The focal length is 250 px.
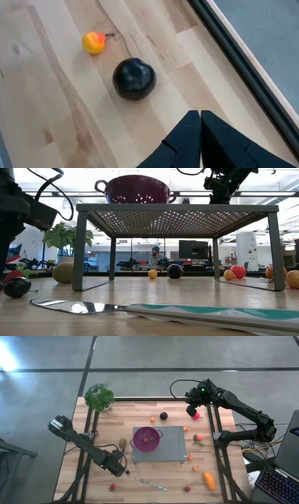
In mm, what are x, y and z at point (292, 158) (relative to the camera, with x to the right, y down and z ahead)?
(195, 102, 322)

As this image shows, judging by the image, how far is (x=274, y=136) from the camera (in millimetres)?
335

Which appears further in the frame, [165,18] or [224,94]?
[165,18]

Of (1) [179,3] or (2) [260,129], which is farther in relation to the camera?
(1) [179,3]

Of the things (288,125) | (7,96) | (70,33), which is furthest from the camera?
(70,33)

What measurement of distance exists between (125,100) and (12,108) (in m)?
0.150

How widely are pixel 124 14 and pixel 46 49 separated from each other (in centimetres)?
13.1

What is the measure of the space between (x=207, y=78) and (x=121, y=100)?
130 millimetres

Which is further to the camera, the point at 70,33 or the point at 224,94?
the point at 70,33

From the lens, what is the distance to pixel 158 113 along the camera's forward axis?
1.158 ft

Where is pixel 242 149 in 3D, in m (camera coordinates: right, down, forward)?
(0.026, 0.018, 0.067)

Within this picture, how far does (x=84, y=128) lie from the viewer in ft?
1.143

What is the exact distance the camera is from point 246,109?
35.0cm

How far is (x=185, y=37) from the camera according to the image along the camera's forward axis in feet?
1.307

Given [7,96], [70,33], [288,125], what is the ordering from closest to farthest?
[288,125]
[7,96]
[70,33]

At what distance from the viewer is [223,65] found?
0.378 meters

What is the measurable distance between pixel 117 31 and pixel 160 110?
146 millimetres

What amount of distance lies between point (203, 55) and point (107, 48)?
14.8 cm

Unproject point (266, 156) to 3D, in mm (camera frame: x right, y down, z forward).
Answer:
(30, 19, 63)

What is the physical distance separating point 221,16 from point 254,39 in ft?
3.661

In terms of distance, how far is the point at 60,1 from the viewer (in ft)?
1.406

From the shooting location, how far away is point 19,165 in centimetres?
33.3

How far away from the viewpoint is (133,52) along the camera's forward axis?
0.390 meters
